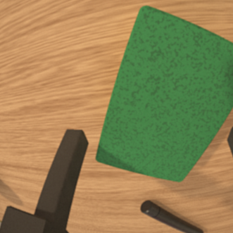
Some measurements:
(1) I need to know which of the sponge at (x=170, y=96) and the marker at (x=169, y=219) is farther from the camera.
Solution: marker
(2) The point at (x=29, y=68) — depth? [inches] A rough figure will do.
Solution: 4
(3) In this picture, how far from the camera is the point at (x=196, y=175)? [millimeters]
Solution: 137
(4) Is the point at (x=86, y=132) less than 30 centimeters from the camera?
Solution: Yes
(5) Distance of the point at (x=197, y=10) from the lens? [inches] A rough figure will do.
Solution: 3
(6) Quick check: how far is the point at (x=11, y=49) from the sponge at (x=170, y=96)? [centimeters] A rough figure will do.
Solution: 11
